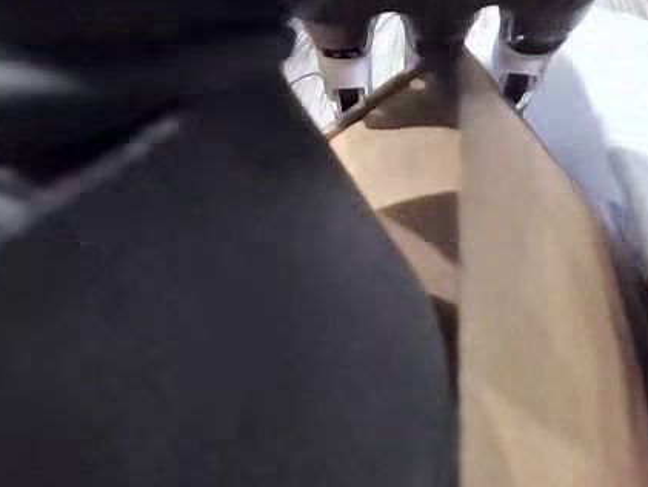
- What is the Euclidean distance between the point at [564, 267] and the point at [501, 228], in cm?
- 1.3 cm
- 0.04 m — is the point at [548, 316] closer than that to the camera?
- no
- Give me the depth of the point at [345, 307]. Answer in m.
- 0.060 m
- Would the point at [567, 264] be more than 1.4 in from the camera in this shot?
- yes
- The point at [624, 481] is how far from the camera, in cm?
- 7.1 cm
